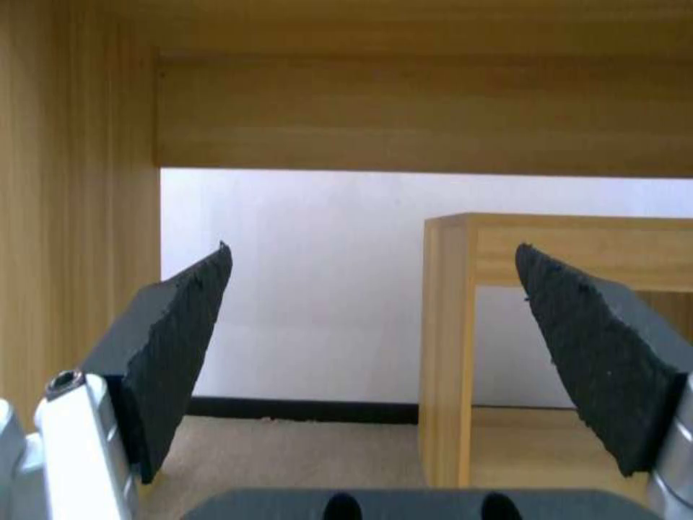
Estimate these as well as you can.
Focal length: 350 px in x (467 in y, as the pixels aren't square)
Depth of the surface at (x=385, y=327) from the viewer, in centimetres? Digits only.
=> 110.3
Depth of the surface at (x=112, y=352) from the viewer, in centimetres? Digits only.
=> 7.4
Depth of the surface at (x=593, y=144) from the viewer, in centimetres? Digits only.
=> 78.6
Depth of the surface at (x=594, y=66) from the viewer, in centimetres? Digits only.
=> 77.0
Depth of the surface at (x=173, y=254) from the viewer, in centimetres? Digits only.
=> 110.6
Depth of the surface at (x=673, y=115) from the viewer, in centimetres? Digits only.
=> 77.7
